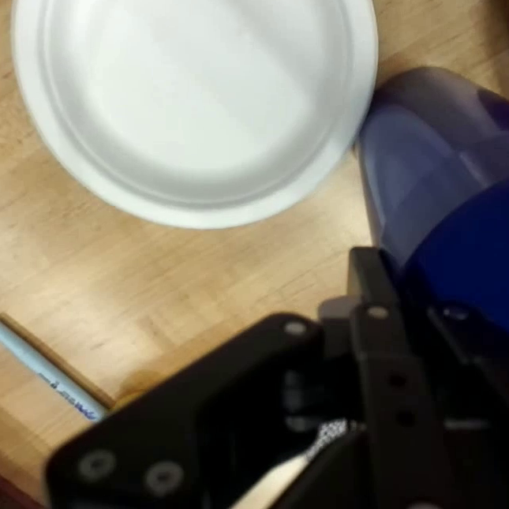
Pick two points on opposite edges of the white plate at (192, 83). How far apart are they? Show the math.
True size ≈ 15.4 cm
Opposite edges: (18, 85), (375, 85)
Apparent size = 375 − 18 = 357 px
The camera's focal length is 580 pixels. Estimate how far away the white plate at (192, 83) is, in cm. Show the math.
Depth = focal length × true size ÷ apparent size = 580 × 15.4 ÷ 357 = 25.0 cm
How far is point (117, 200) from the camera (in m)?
0.270
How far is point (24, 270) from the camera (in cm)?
31.0
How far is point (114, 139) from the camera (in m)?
0.267
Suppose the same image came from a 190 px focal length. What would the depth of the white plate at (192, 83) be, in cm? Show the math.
Depth = focal length × true size ÷ apparent size = 190 × 15.4 ÷ 357 = 8.2 cm
